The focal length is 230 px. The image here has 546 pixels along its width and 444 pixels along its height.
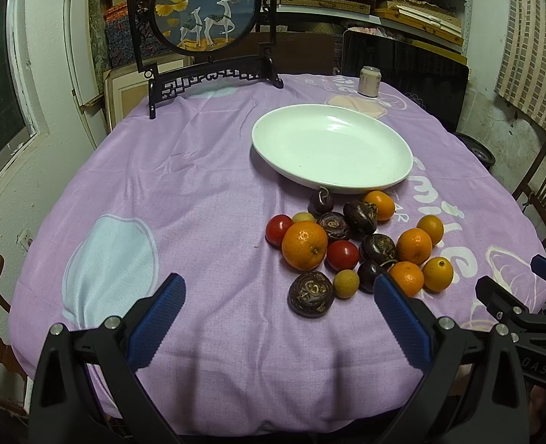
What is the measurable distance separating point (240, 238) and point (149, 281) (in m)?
0.11

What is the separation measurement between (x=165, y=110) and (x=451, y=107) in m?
1.70

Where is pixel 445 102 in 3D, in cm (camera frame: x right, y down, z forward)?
(117.6, -79.4, 107.8)

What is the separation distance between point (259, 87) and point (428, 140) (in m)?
0.48

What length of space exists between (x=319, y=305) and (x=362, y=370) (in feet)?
0.22

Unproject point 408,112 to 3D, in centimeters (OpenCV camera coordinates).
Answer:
(36.5, -29.0, 49.1)

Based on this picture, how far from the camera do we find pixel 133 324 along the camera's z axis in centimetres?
6.7

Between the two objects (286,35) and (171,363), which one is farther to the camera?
(286,35)

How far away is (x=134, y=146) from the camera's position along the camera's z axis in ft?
1.26

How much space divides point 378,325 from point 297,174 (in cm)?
18.1

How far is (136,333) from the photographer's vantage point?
0.06 metres

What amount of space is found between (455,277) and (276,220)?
0.712 ft

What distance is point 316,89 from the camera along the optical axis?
580mm

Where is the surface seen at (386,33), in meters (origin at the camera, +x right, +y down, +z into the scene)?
(0.720, -1.180, 0.959)

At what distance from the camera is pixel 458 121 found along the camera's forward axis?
1150mm

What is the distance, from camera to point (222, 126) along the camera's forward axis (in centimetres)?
40.9

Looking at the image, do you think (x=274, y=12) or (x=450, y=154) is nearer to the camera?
(x=450, y=154)

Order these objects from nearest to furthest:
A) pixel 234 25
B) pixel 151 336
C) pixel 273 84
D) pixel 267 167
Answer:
pixel 151 336
pixel 267 167
pixel 234 25
pixel 273 84

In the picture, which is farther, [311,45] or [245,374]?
[311,45]

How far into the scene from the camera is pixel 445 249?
226 mm

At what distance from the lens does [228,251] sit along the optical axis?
0.752 ft

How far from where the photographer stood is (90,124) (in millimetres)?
1033

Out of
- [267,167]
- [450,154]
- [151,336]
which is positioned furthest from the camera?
[450,154]
